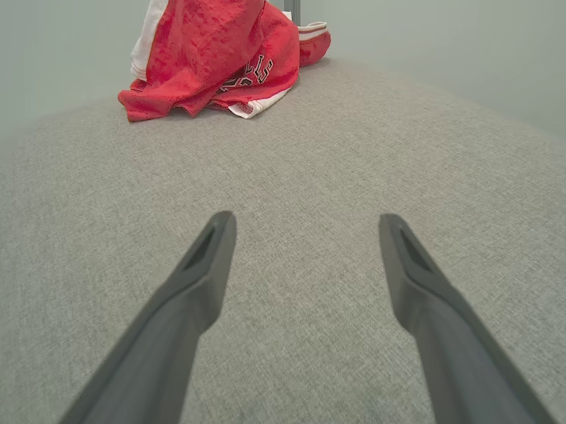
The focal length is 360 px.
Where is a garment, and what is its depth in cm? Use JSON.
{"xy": [216, 33], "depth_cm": 32.2}
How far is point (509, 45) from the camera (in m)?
0.592
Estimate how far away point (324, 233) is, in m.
0.220
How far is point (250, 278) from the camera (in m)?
0.199
